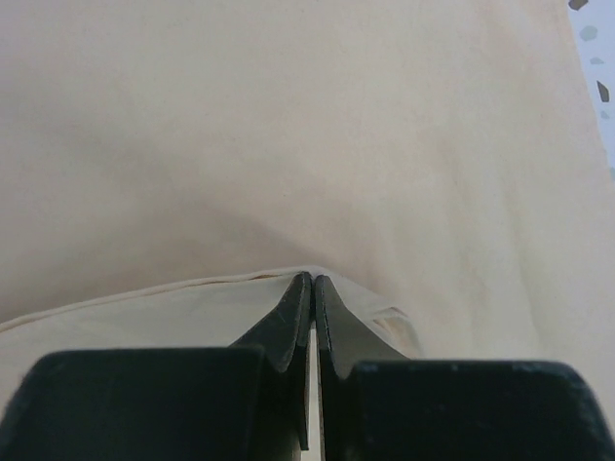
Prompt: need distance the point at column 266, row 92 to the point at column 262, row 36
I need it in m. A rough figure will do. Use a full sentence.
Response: The estimated distance from the point at column 262, row 36 to the point at column 266, row 92 is 0.03 m.

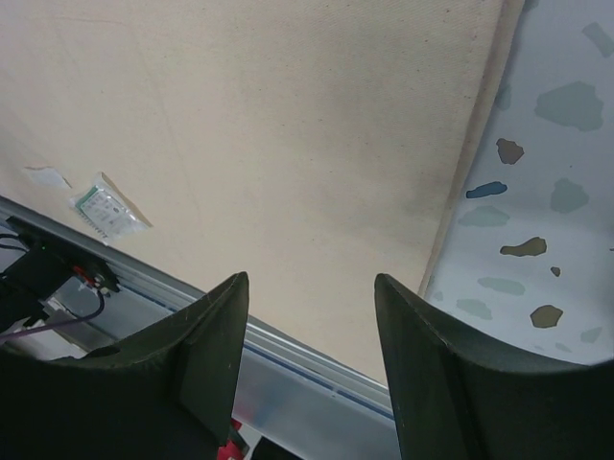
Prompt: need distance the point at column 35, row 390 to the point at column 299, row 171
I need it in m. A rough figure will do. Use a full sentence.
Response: The estimated distance from the point at column 299, row 171 to the point at column 35, row 390 is 0.16 m.

